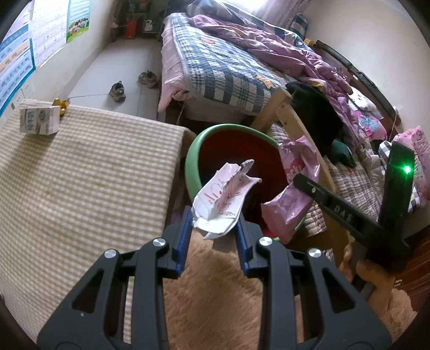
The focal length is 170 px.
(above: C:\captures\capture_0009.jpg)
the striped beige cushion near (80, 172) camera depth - 0.203 m.
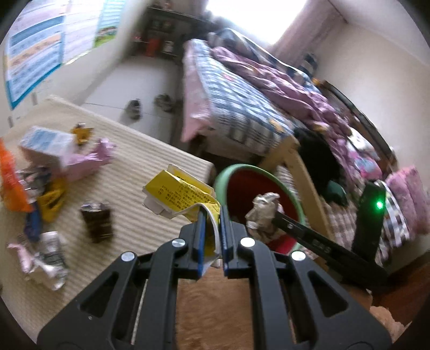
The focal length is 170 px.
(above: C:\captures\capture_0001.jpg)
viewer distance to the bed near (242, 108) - 0.533 m.
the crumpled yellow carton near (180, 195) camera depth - 0.127 m.
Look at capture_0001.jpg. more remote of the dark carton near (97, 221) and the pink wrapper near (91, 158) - The pink wrapper.
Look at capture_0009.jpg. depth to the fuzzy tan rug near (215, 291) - 0.137 m.
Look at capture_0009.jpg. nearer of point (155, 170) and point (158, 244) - Point (158, 244).
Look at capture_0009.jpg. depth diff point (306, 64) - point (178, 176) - 0.566 m.
